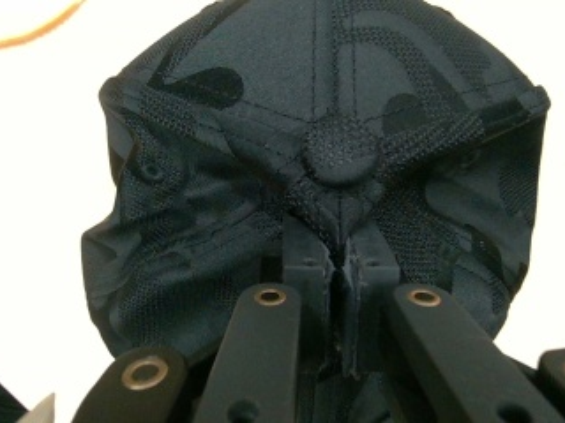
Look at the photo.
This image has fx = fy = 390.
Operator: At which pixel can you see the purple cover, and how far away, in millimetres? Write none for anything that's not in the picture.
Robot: none
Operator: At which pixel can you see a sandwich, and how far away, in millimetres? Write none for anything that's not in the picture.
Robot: none
